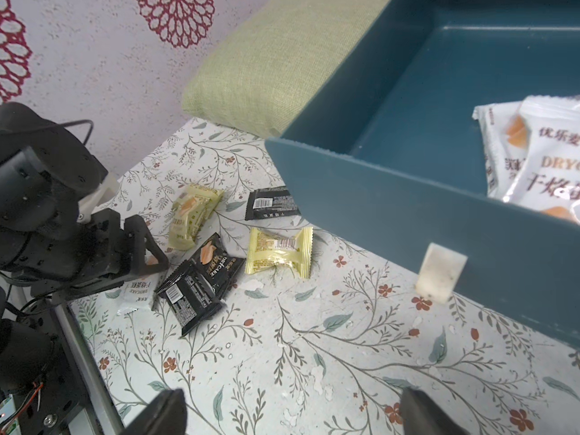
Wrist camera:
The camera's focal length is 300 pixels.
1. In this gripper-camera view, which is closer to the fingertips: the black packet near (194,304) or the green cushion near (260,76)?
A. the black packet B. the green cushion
A. the black packet
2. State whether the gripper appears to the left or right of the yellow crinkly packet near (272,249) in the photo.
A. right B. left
A. right
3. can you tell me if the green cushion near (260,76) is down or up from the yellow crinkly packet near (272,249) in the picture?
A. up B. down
A. up
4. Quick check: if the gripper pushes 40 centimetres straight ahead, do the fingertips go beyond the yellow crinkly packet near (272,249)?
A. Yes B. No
A. Yes
